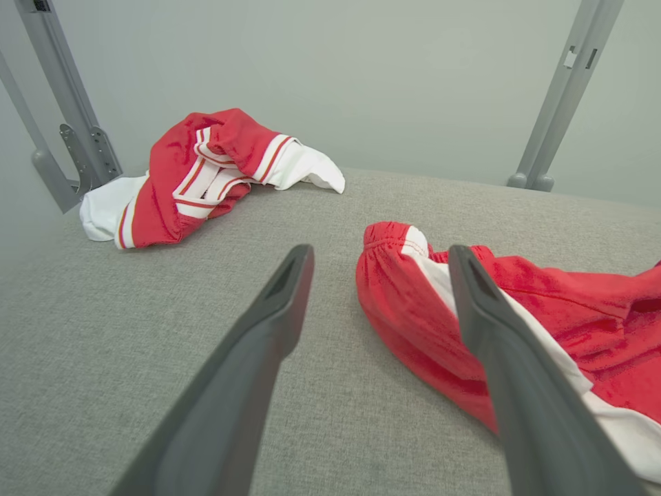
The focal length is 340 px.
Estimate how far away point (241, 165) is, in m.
0.32
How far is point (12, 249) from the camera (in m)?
0.54
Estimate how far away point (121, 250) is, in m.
0.28
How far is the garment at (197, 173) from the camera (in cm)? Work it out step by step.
True size ≈ 21.8 cm
Opposite edges: (81, 209), (299, 143)
Size in pixels = √((299 − 81)² + (209 − 143)²) = 228 px
Distance from the camera = focal length × true size ÷ size in pixels = 340 × 21.8 ÷ 228 = 32.5 cm
